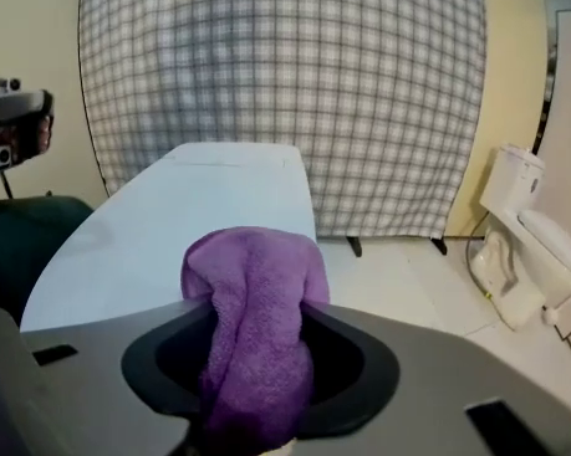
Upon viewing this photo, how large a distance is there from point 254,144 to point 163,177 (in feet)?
0.99

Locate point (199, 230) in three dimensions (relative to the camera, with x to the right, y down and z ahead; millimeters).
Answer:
(-120, 5, 247)

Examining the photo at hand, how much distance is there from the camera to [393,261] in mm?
898

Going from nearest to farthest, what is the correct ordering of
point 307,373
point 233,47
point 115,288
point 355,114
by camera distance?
1. point 307,373
2. point 115,288
3. point 233,47
4. point 355,114

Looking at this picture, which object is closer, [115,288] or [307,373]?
[307,373]

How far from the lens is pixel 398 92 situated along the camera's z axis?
0.56m

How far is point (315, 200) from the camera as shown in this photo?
827mm

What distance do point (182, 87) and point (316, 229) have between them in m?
0.85

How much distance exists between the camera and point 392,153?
2.319ft

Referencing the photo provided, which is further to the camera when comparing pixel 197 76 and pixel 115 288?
pixel 197 76

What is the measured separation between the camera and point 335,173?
754mm

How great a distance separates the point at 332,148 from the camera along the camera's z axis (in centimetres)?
69.2

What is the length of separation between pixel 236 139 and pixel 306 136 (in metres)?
0.27

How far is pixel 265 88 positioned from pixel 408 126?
589 mm

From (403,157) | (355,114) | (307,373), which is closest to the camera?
(307,373)

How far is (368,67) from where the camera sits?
508 mm

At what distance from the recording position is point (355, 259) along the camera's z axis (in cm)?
90.0

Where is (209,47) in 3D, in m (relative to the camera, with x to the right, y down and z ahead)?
(-0.253, -0.625, 0.445)

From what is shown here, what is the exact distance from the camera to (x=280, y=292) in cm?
9.8

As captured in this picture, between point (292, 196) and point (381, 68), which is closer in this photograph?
point (292, 196)

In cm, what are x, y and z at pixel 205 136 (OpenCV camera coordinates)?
(-31.0, -35.8, 63.9)

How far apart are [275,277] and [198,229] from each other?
191 mm

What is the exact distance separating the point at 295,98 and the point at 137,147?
0.73m
